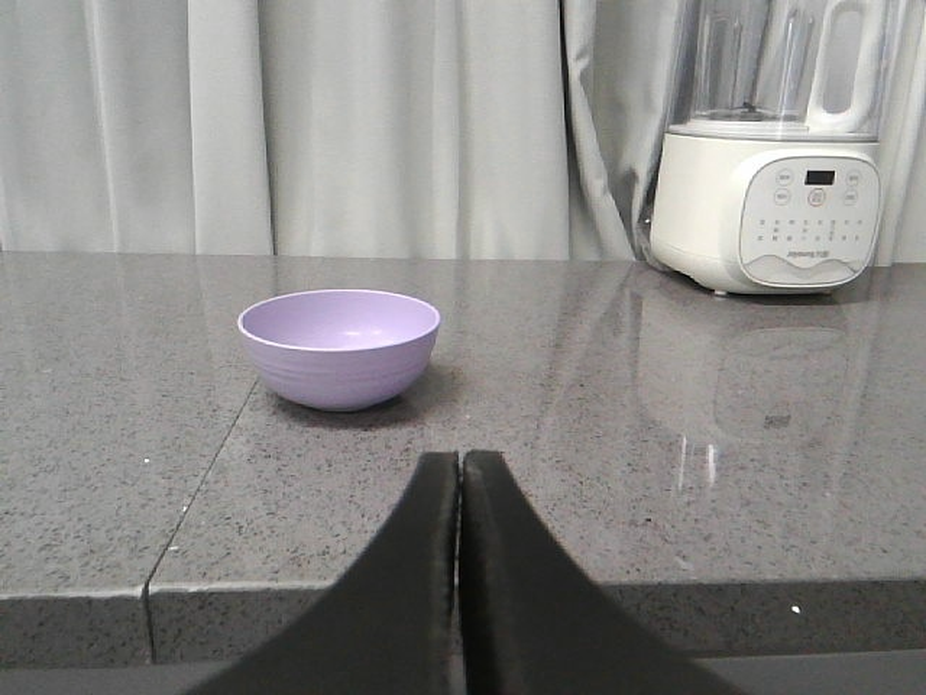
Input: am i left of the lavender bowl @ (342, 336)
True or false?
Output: false
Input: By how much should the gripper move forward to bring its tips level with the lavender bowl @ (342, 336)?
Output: roughly 407 millimeters
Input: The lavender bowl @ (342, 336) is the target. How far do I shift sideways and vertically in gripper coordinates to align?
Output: left by 88 millimeters and down by 134 millimeters
